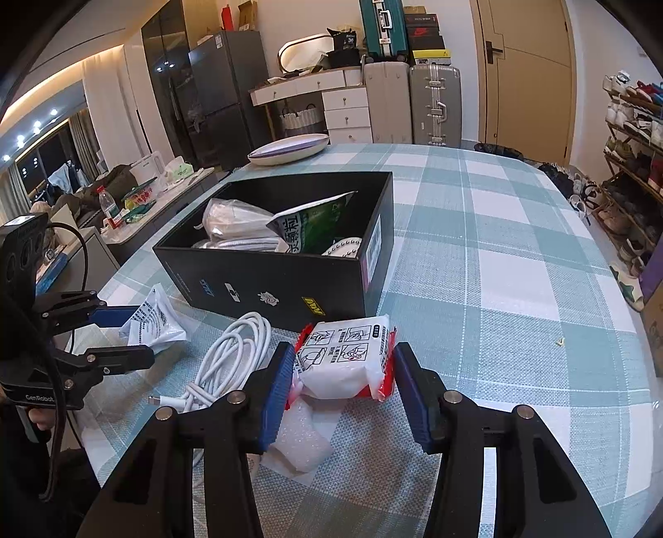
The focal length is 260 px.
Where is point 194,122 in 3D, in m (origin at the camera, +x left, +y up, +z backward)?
(1.588, 1.739, -1.924)

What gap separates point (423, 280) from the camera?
8.00 inches

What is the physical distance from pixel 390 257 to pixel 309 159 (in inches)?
15.06

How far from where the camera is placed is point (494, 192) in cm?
30.6

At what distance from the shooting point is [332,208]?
175 millimetres

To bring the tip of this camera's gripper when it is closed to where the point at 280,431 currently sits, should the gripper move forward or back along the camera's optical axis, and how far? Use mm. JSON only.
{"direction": "back", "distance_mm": 19}

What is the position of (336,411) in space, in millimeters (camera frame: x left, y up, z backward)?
(5, -73, -138)

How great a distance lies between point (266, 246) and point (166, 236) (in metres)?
0.092

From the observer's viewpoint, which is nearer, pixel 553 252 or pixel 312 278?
pixel 312 278

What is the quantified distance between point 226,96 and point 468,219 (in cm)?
237.3

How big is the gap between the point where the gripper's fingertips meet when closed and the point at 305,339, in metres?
0.028

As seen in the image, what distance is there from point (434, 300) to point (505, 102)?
2.297m

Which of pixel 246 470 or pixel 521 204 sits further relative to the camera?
pixel 521 204

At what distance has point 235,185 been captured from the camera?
0.790ft

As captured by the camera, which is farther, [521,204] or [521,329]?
[521,204]

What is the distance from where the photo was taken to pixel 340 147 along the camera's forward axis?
0.533m

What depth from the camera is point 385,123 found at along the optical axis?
1528 millimetres

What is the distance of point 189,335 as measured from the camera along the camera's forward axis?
0.629 feet

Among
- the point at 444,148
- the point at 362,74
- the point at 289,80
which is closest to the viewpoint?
the point at 444,148

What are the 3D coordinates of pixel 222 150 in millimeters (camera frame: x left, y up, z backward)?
(1199, 1340, -2038)

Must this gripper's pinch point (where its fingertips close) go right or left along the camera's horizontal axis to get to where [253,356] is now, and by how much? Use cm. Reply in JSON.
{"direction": "left", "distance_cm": 4.9}

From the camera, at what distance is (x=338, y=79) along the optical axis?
53.82 inches

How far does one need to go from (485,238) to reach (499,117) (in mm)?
2179

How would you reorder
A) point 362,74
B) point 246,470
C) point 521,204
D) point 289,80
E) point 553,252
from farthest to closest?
point 289,80 > point 362,74 > point 521,204 > point 553,252 > point 246,470

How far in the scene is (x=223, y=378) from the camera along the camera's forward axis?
0.419 ft

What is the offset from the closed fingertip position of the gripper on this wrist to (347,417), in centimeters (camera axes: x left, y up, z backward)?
(-0.1, -4.0, -0.5)

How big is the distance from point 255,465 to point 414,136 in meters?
1.924
